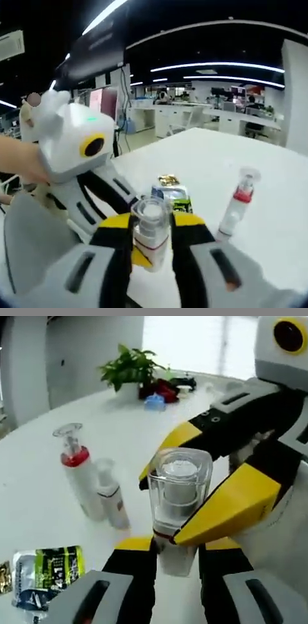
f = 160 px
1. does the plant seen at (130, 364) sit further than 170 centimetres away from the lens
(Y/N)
N
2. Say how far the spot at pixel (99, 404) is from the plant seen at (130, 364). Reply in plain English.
Measured in 3D, the distance from the spot at pixel (99, 404) to the plant seen at (130, 364) is 32.0 centimetres.
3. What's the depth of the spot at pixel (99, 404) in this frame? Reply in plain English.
By my estimate, the spot at pixel (99, 404) is 94.5 centimetres from the camera.
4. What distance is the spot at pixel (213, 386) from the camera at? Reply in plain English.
The depth at the spot at pixel (213, 386) is 146.2 centimetres.
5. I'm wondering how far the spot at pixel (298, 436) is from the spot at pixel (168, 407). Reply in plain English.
The segment joining the spot at pixel (168, 407) and the spot at pixel (298, 436) has a length of 85.5 centimetres.
